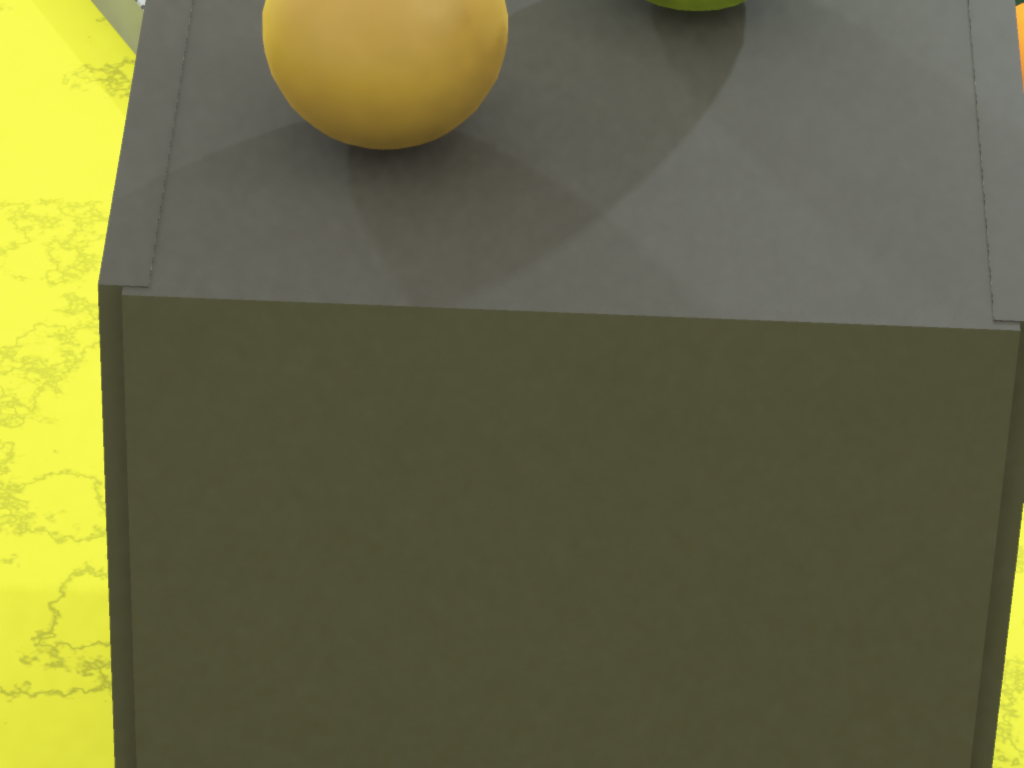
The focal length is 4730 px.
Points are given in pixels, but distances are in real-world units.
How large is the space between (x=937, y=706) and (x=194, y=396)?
0.751 feet

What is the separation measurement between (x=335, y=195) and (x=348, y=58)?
0.044 m

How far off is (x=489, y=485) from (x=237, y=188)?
0.346 ft

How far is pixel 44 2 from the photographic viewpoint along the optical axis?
193.9 centimetres

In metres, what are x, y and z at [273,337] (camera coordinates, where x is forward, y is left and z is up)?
(1.249, 0.063, 0.012)

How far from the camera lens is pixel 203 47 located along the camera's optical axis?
1334 millimetres

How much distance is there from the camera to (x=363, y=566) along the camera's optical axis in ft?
4.253

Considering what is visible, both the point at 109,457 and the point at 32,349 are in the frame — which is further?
the point at 32,349

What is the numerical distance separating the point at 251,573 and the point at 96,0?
675mm

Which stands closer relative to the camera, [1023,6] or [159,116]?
[159,116]

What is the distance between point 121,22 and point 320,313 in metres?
0.691

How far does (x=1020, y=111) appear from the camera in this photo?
1318 mm

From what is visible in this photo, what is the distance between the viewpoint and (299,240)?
126.3 cm

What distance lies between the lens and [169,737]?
52.65 inches

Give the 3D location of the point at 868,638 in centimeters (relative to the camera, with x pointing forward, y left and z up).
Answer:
(130.6, -9.8, -7.0)

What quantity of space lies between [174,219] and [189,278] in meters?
0.027

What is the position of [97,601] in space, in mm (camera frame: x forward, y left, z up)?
(1644, 144, -76)

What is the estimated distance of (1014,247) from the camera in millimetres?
1267

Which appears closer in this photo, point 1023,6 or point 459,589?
point 459,589

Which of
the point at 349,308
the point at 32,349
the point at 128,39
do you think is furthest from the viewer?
the point at 128,39

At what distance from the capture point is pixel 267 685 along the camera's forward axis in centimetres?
132.4

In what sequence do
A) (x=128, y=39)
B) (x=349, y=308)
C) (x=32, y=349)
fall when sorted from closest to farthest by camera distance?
(x=349, y=308) → (x=32, y=349) → (x=128, y=39)

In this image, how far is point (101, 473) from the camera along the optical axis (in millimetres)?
1700
